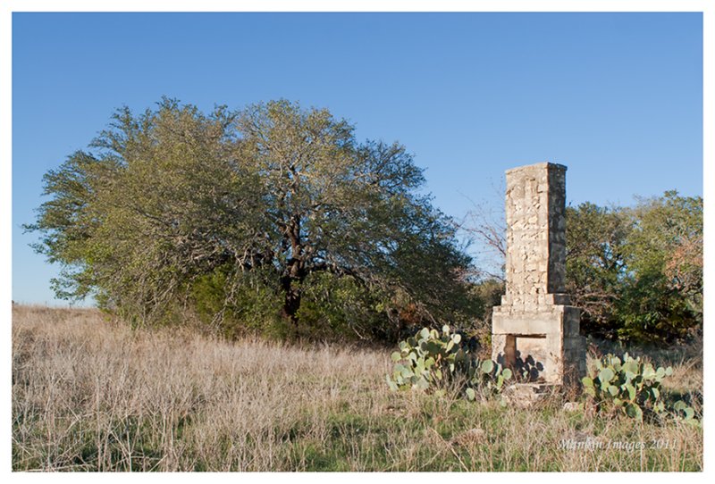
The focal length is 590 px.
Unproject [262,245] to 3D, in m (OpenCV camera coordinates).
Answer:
(-2.40, 0.08, 14.91)

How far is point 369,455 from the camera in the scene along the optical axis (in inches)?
232

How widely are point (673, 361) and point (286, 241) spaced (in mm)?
11120

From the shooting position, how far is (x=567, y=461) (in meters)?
5.50

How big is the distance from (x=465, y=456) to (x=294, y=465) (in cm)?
172

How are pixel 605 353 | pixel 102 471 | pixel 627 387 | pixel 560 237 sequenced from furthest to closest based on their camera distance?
pixel 605 353 → pixel 560 237 → pixel 627 387 → pixel 102 471

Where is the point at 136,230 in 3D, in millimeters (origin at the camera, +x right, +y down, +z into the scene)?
(-5540, -280, 14789)

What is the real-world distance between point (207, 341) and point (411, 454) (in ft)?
31.2

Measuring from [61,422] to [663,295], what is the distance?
18.1 metres

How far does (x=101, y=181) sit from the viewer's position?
1866 cm

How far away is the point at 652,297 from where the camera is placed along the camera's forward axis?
61.0ft

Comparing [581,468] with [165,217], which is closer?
[581,468]

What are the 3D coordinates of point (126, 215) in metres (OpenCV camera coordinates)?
(-5.71, -0.65, 14.60)

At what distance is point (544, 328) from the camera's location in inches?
363

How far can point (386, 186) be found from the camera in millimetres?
16734

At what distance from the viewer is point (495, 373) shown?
943cm

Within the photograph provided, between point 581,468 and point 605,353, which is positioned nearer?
point 581,468

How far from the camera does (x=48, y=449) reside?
5.51m

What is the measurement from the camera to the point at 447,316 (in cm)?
1608

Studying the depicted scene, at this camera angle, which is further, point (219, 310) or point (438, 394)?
point (219, 310)

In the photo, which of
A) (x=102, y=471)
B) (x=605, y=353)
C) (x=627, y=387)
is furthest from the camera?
(x=605, y=353)

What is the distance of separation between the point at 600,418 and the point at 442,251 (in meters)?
8.89

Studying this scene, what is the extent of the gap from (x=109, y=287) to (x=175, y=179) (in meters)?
3.65
